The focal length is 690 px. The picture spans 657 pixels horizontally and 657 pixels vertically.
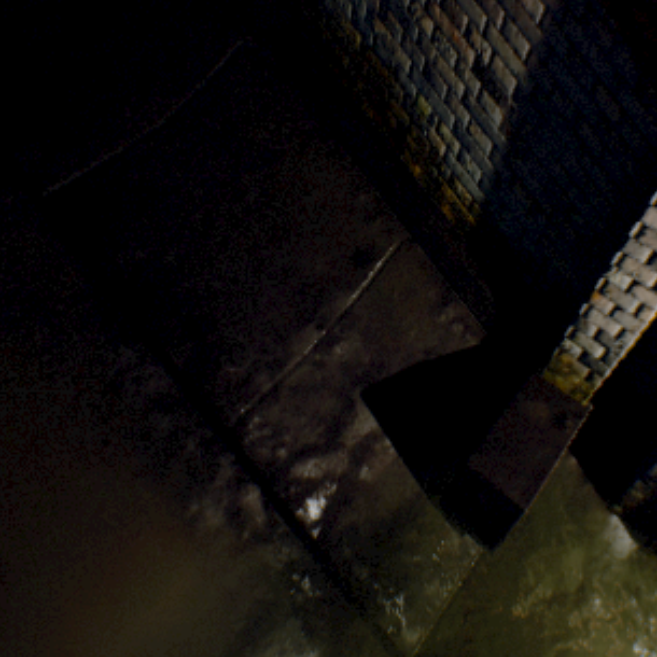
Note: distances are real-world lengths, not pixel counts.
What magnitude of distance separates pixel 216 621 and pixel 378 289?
171 cm

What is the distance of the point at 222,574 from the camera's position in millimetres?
3388

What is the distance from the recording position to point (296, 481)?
3.52m

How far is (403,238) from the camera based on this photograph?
12.4 ft

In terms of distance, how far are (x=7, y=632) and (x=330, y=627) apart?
4.59 feet

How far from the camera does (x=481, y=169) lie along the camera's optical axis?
3.31 metres

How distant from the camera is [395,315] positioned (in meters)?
3.78

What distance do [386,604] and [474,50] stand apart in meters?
2.66

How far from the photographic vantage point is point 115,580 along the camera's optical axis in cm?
319

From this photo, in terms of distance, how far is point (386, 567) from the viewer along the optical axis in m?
3.62

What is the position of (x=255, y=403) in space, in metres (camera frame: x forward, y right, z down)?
(3.51, -0.35, 0.34)

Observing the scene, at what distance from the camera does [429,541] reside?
12.3ft

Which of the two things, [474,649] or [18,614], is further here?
[474,649]

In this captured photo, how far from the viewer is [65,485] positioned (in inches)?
125

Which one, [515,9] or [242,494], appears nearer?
[515,9]

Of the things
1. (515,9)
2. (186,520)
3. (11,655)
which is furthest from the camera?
(186,520)

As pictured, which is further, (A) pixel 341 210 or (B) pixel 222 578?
(A) pixel 341 210

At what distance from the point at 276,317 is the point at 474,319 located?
3.65 feet

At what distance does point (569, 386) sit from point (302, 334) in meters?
1.39

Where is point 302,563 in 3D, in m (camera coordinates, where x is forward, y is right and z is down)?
(3.57, -0.11, 1.09)

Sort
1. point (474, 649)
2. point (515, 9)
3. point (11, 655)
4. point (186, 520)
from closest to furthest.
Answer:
point (515, 9)
point (11, 655)
point (186, 520)
point (474, 649)

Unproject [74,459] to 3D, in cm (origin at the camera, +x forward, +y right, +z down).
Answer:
(321, -109, 54)

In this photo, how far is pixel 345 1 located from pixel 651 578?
3311 mm
